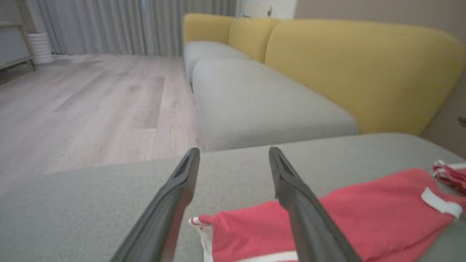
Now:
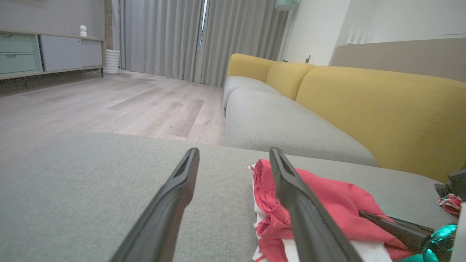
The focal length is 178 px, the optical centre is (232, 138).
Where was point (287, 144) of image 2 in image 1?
[271, 126]
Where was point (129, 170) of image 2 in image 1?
[97, 245]
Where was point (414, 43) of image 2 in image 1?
out of view
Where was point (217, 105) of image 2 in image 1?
[180, 80]
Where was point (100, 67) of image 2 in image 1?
[29, 59]
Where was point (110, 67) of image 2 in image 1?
[41, 56]
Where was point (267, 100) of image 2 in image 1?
[237, 70]
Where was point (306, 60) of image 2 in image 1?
[268, 13]
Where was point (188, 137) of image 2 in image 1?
[158, 126]
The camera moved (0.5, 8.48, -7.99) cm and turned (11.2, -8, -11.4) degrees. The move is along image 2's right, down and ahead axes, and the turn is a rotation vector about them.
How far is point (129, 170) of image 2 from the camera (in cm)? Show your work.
Match in image 1: (97, 245)
Lens distortion: too large to triangulate
Depth ~ 27.9 cm
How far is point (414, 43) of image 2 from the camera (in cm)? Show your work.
Match in image 1: out of view, so can't triangulate
Depth ~ 92.6 cm
